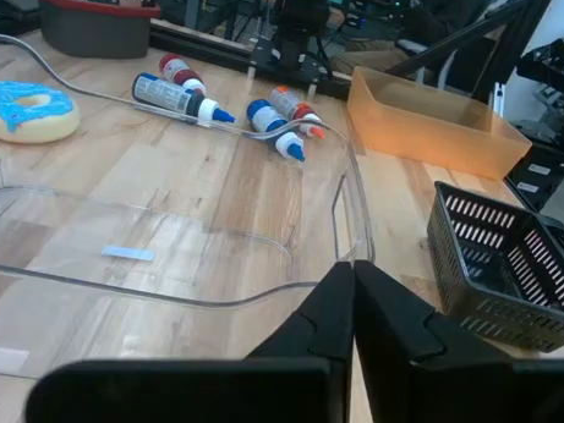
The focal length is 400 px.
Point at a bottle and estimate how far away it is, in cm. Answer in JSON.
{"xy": [154, 92], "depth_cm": 46.0}
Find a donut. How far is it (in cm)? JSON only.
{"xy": [25, 113], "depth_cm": 34.0}
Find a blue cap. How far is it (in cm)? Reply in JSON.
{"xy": [294, 149], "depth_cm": 46.1}
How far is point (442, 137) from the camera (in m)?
0.568
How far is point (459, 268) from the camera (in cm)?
29.6
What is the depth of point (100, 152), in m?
0.374
